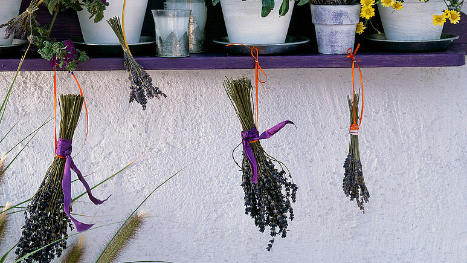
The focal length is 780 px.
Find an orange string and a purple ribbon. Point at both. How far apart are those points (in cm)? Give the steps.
Orange string: at (353, 89), depth ≈ 133.3 cm
Purple ribbon: at (66, 182), depth ≈ 120.6 cm
Difference across the image ≈ 49.3 cm
Depth difference = 133.3 - 120.6 = 12.7 cm
Distance = √(difference across the image² + depth difference²) = √(49.3² + 12.7²) = 50.9 cm
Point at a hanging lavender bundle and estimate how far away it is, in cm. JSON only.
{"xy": [54, 196], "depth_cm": 122.7}
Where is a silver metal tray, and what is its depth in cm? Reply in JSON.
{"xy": [265, 48], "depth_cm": 126.3}
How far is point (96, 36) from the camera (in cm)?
128.0
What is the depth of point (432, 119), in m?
1.44
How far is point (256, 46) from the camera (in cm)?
126.4
